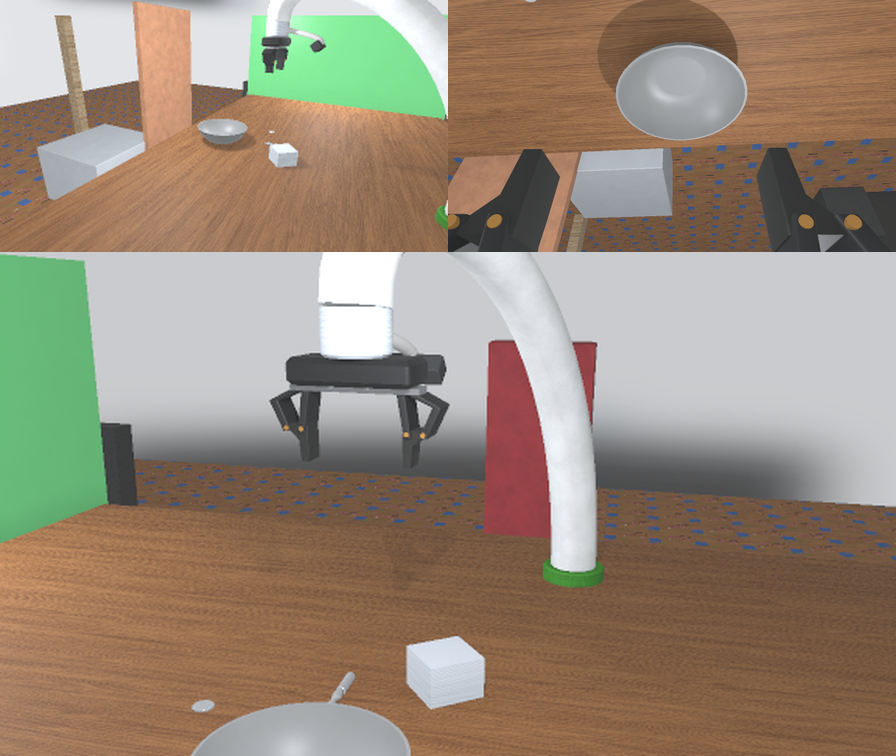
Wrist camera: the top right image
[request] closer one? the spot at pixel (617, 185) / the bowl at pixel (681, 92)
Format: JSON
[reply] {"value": "bowl at pixel (681, 92)"}
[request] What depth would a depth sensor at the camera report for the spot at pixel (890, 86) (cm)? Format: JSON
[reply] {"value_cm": 42.3}
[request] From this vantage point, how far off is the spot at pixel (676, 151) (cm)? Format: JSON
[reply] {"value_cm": 191.9}
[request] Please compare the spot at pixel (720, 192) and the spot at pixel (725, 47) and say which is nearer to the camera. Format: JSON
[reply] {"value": "spot at pixel (725, 47)"}
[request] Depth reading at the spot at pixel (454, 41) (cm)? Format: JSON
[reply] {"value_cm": 36.9}
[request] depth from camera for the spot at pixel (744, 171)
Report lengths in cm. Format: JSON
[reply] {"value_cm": 211.3}
